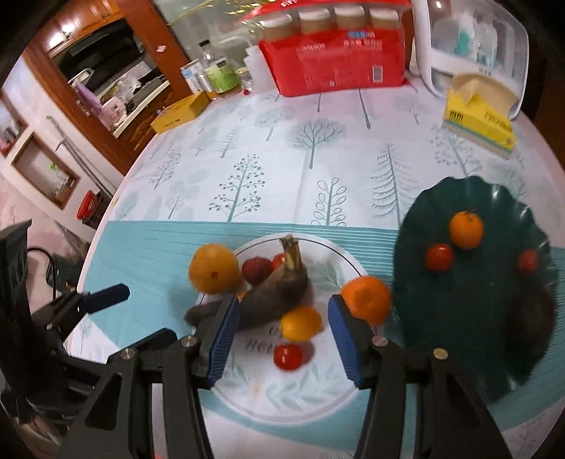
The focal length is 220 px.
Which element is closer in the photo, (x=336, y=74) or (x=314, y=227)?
(x=314, y=227)

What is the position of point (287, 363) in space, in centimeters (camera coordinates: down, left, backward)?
(10.1, -0.4, -16.0)

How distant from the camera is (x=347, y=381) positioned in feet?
0.512

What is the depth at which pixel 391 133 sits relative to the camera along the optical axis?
0.871 feet

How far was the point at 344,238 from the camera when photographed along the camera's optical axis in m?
0.218

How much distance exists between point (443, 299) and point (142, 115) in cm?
171.3

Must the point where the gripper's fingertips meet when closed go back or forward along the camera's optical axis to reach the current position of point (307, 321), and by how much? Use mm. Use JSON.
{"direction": "forward", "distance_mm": 36}

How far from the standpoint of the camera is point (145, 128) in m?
1.113

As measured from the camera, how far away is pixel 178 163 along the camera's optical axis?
1.287ft

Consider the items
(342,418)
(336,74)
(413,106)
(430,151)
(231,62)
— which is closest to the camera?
(342,418)

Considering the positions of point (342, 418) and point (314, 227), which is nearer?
point (342, 418)

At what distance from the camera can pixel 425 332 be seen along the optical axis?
0.141m

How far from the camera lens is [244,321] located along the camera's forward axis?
180 millimetres

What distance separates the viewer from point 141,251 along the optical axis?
0.308 m

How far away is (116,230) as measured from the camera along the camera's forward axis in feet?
1.211

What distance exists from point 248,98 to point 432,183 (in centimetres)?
46.0

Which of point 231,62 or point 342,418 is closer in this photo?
point 342,418

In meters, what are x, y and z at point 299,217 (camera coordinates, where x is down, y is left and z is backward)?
(-0.029, -0.018, -0.245)

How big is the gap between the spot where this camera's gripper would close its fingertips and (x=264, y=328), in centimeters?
8.8

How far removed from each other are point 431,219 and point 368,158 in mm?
122

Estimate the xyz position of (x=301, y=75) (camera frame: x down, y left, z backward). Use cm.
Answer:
(-32.8, -3.6, -33.0)

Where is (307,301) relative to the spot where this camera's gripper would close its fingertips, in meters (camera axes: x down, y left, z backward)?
(0.020, -0.022, -0.072)

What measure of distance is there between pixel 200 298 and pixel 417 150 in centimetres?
34.7

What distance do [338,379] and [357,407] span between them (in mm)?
35

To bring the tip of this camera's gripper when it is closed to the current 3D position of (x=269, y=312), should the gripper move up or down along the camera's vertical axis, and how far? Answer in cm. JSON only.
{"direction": "down", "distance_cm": 2.0}

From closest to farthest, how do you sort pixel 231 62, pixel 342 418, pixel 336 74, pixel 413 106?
pixel 342 418, pixel 413 106, pixel 336 74, pixel 231 62

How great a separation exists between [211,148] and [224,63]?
289mm
